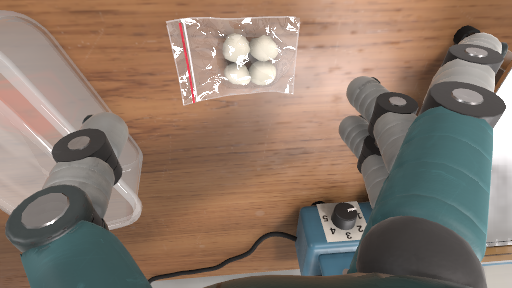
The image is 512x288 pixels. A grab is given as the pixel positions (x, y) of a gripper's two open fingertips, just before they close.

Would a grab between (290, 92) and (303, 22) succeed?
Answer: No

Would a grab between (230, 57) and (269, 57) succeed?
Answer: No

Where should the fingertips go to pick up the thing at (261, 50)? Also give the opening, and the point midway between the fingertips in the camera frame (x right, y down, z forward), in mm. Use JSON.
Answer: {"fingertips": [[207, 57], [290, 57]], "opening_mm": 59, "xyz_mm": [-4, -61, 200]}

